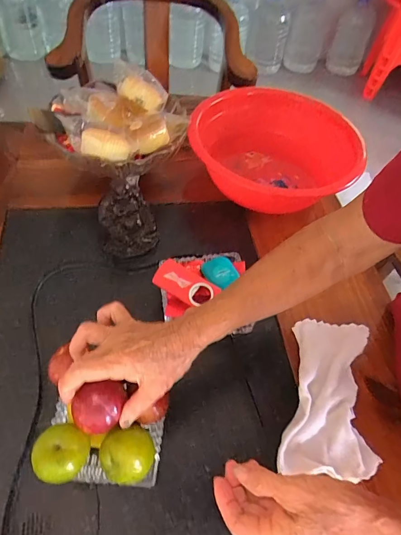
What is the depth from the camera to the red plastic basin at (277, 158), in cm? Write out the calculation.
Opposite edges: (190, 146), (366, 146)
True size across the line of sight ≈ 32.5 cm
Size in the image = 366 - 190 = 176 px
Focal length ≈ 360 px
Depth = focal length * true size / size in the image = 360 * 32.5 / 176 = 66.5 cm
